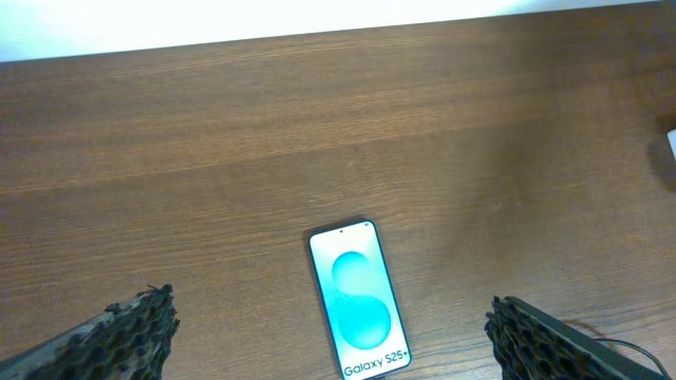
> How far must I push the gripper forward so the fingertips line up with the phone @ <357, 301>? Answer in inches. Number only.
8.0
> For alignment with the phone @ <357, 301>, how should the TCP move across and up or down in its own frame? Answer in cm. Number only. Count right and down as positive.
[2.0, 19.2]
